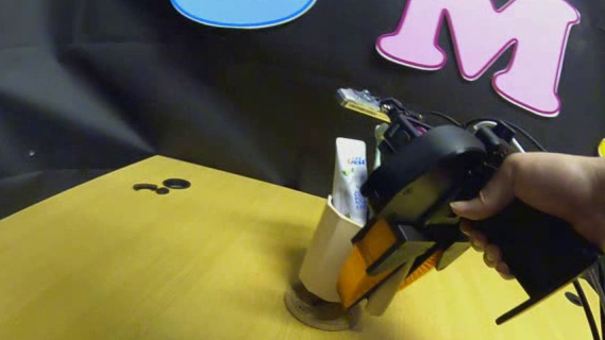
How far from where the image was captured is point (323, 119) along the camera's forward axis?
2.032ft

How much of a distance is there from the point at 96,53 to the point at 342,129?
52.5 cm

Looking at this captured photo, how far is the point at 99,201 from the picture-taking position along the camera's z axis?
0.472 m

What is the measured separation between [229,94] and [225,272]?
1.308 ft

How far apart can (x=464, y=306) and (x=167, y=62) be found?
68.4cm

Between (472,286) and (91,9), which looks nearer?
(472,286)

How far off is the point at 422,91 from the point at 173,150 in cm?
50.6

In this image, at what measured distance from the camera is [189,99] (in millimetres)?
635

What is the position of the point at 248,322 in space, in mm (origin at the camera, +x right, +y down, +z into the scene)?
(-50, 161, 286)

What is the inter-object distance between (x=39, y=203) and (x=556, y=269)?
0.630m

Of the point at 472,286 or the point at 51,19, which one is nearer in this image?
the point at 472,286

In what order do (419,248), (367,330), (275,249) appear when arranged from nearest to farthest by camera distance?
1. (419,248)
2. (367,330)
3. (275,249)

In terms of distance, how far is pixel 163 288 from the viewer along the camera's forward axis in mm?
307

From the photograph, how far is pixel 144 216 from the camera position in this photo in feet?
1.488

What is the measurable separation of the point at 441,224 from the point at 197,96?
537 mm

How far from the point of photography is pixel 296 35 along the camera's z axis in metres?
0.554

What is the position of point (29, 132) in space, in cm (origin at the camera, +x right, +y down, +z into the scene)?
(-57.2, -13.2, 56.0)

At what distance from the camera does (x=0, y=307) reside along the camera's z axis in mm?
202

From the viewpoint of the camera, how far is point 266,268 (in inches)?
15.38

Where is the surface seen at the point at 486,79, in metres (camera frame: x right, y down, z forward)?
(0.326, -0.202, 0.533)

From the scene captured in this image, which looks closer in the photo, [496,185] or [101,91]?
[496,185]

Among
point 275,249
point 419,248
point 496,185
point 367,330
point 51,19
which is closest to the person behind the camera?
point 496,185

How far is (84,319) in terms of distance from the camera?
231 millimetres
